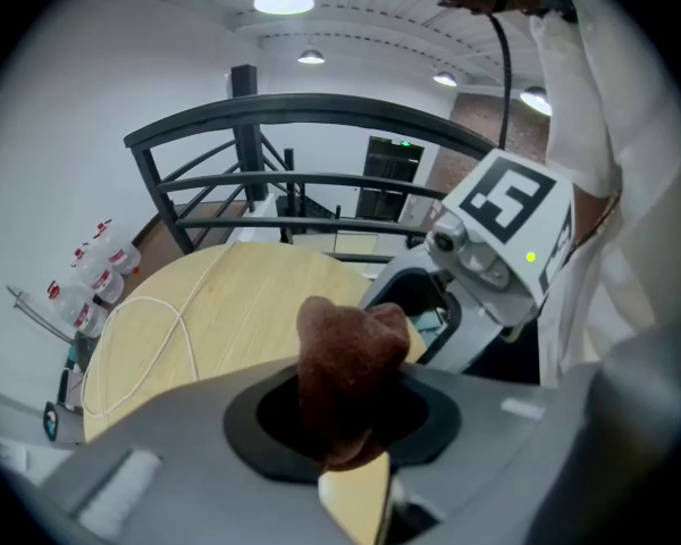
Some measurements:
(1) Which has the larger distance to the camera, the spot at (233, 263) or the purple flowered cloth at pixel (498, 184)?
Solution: Not in frame
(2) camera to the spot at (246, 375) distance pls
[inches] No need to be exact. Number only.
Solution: 3
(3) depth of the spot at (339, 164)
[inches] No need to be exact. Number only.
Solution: 133
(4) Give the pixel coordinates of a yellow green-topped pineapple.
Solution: Can't see any yellow green-topped pineapple
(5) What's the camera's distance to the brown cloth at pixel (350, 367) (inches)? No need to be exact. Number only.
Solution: 3
